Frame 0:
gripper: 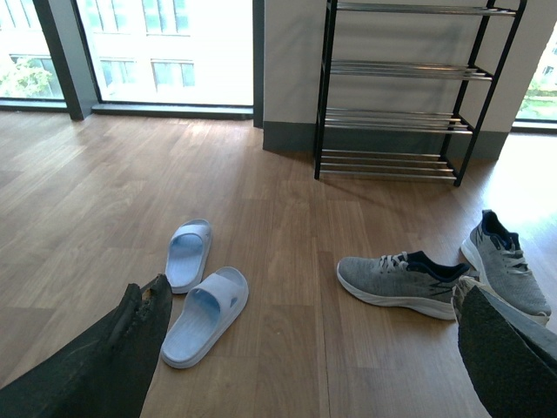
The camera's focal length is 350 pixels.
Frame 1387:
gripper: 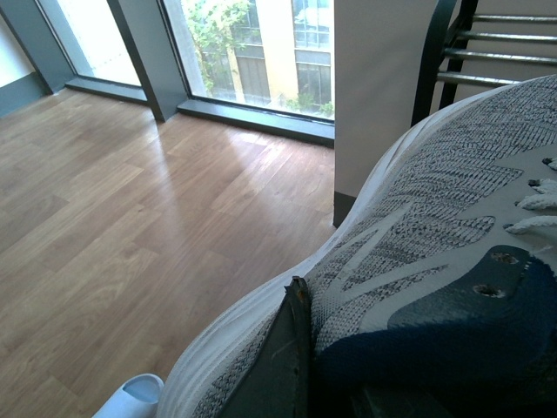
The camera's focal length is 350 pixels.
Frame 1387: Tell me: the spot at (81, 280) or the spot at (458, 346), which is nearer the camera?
The spot at (458, 346), I think.

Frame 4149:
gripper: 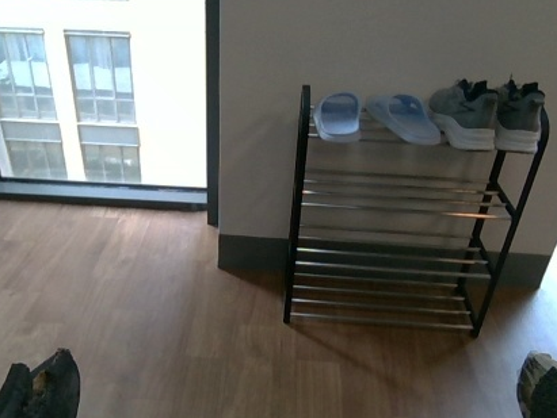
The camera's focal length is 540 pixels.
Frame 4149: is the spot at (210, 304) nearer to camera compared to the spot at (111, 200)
yes

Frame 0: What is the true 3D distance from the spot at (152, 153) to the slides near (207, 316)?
It comes to 91.2cm.

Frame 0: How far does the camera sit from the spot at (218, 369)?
59.7cm, roughly.

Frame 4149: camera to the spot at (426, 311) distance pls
The spot at (426, 311) sits about 129.8cm away.

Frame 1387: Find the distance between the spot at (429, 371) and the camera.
That's 6.4cm.

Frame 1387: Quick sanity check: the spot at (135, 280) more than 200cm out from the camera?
no

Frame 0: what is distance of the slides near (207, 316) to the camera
Around 66.2cm.

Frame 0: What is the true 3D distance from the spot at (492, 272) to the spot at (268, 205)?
Close to 58.5cm.

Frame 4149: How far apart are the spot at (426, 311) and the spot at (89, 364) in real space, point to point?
The distance is about 78.5cm.

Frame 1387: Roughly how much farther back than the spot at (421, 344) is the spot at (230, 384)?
Something like 2.7cm.

